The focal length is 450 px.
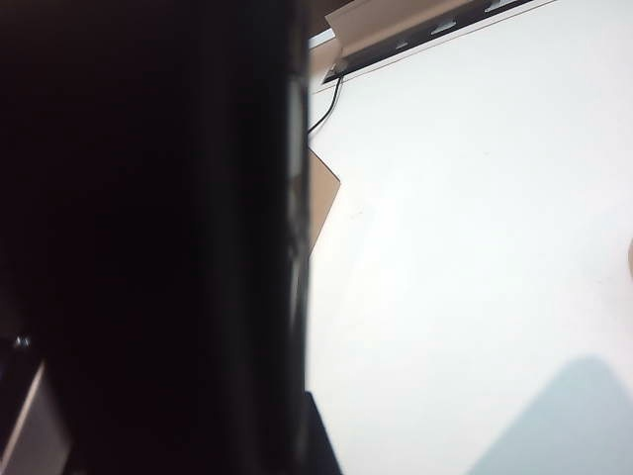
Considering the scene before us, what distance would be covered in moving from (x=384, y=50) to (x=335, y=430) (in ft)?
1.702

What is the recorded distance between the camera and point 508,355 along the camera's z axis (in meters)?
0.272

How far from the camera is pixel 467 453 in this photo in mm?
253

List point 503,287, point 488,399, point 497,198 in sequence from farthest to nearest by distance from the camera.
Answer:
point 497,198, point 503,287, point 488,399

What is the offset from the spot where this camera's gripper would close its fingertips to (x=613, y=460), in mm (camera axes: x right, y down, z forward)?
(147, 69, 116)

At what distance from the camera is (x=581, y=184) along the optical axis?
0.313 metres

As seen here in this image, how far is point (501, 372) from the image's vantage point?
269 millimetres

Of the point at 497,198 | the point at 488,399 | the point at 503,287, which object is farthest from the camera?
the point at 497,198

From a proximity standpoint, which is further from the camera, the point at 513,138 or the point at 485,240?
the point at 513,138

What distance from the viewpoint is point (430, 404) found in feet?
0.930

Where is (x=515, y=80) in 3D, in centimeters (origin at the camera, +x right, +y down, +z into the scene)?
(18.1, -14.5, 42.2)

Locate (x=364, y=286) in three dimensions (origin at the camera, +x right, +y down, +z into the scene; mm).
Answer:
(36, 43, 381)

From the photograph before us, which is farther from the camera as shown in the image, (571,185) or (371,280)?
(371,280)

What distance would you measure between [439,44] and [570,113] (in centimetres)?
24.3

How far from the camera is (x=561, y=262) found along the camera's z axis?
0.943ft

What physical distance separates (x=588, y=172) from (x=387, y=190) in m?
0.176

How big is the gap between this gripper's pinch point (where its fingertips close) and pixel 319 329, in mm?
290

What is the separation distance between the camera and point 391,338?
0.332m

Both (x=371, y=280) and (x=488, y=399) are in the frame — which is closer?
(x=488, y=399)

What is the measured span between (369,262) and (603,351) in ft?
0.630

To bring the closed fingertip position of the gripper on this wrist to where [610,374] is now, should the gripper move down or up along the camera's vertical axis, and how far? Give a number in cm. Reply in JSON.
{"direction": "down", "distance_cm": 3.5}

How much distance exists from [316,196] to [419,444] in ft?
0.883

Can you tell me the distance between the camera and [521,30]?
46.4 centimetres

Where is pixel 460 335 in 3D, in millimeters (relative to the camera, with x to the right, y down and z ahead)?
(92, 66, 300)

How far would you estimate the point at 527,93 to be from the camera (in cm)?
40.2

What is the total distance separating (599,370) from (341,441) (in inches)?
6.48
